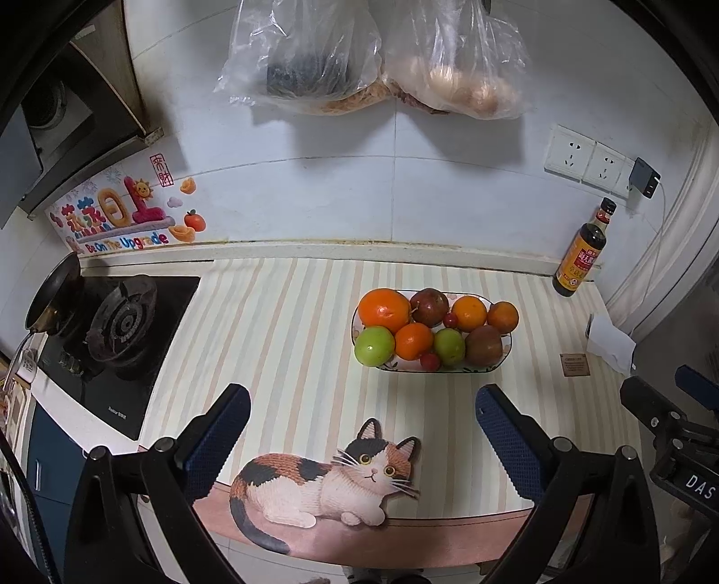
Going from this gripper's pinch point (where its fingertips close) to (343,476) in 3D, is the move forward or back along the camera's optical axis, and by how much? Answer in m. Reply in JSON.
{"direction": "forward", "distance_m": 0.200}

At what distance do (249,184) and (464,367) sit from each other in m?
0.49

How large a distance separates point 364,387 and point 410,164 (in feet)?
1.18

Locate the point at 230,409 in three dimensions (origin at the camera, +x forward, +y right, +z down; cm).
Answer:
(9.1, -4.9, 3.9)

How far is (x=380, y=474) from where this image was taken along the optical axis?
0.33 meters

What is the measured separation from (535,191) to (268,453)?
2.026 feet

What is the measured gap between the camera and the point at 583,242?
0.40 m

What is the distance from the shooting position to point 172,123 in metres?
0.32

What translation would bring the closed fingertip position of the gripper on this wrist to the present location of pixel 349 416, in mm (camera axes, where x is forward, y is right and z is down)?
(254, -17, 129)

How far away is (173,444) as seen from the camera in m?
0.06

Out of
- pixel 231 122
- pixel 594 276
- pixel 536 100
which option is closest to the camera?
pixel 536 100

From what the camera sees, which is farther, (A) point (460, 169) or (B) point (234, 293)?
(B) point (234, 293)

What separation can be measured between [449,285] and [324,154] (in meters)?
0.34

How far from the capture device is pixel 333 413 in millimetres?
387

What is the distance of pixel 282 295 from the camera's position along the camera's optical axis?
52.3 cm

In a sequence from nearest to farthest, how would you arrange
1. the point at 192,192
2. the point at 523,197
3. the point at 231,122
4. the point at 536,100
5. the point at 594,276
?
the point at 536,100, the point at 231,122, the point at 523,197, the point at 192,192, the point at 594,276

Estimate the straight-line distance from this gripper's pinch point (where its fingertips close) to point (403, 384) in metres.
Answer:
0.30

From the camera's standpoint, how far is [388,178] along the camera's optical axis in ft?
1.39

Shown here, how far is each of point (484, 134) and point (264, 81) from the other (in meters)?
0.32

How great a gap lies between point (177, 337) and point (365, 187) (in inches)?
18.42

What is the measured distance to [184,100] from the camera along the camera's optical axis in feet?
0.95

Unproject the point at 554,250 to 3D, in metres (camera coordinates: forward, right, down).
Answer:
(0.490, 0.422, -0.121)

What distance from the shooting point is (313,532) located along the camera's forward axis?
278 mm

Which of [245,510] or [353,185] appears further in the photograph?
[353,185]

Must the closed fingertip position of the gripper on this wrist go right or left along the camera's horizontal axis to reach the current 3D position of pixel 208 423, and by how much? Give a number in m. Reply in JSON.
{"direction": "left", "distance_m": 0.052}

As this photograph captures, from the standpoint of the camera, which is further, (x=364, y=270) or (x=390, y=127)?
(x=364, y=270)

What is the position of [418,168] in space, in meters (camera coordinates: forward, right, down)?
(0.401, 0.092, -0.222)
